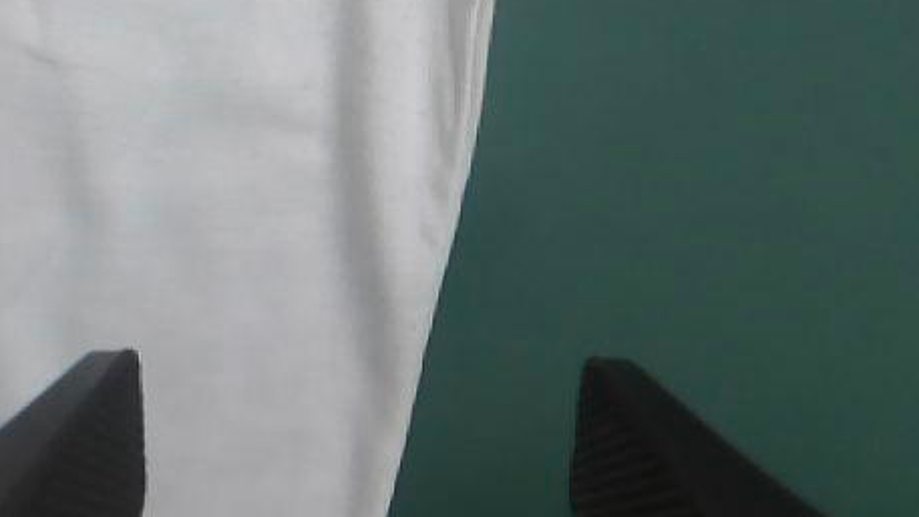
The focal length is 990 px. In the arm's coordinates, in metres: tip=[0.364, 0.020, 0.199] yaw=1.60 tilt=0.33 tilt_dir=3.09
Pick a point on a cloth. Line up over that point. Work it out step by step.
Cloth: pixel (99, 21)
Where the gripper would land: (339, 280)
Offset right in the image ≈ -0.057 m
Offset up in the image ≈ 0.061 m
Image right, in the arm's axes = (cos(yaw), sin(yaw)) = (cos(1.60), sin(1.60)) = (-0.029, 1.000)
Image up, in the arm's axes = (-sin(yaw), cos(yaw)) = (-1.000, -0.029)
Move = offset right × image right + offset up × image up = -0.057 × (-0.029, 1.000) + 0.061 × (-1.000, -0.029) = (-0.059, -0.059) m
New position = tip + move = (0.364, 0.020) + (-0.059, -0.059) = (0.305, -0.039) m
Distance to move = √((-0.059)² + (-0.059)²) = 0.083 m
Lined up to begin with (within 0.02 m)? 0.083 ≥ 0.02, so no
